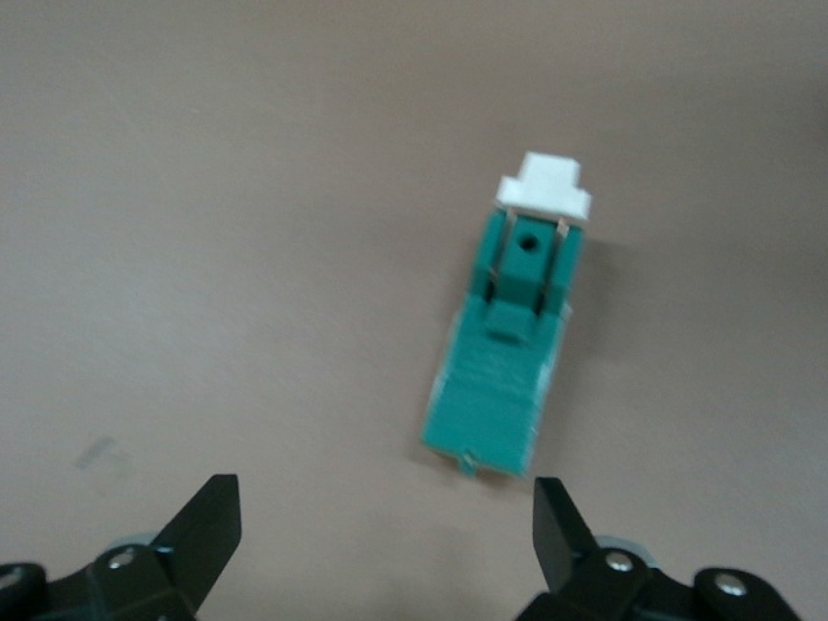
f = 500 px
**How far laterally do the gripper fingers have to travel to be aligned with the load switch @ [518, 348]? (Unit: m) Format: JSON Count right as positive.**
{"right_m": 0.053}

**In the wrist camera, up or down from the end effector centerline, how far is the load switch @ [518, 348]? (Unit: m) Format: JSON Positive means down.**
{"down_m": -0.044}

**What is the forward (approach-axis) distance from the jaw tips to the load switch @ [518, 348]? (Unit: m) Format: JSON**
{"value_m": 0.055}

